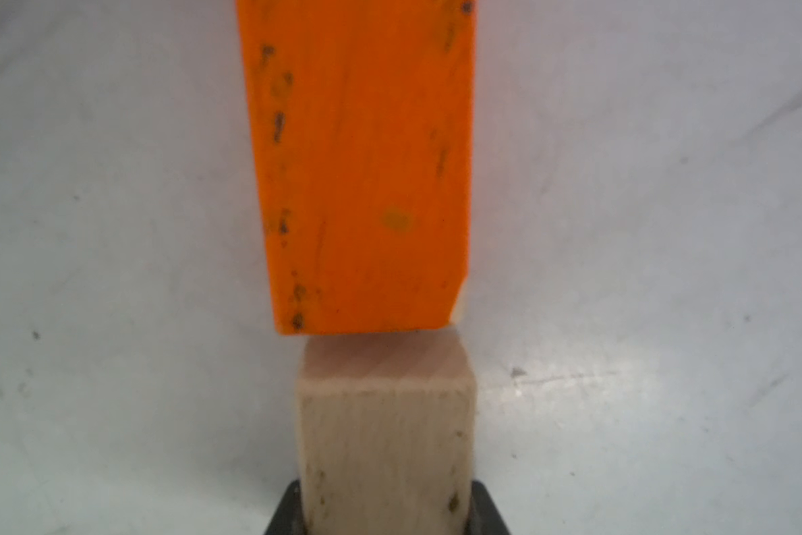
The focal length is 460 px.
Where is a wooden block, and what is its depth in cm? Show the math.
Position in the image: (409, 514)
Edge pixels: (302, 488), (469, 488)
Apparent span = 469 - 302 = 167 px
Real span ~ 2.6 cm
Depth = focal length * real span / apparent span = 460 * 2.6 / 167 = 7.2 cm
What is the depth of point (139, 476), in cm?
9.1
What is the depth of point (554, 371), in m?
0.084
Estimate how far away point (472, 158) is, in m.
0.070
